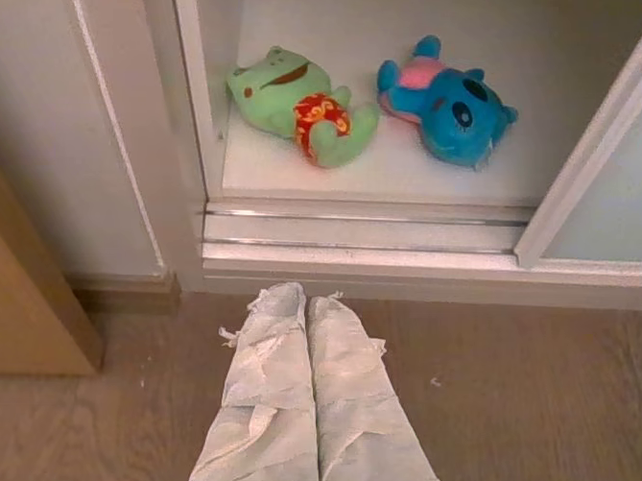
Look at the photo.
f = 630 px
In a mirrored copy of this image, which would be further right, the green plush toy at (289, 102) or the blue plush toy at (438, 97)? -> the green plush toy
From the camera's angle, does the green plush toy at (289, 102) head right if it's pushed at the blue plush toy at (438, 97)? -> yes
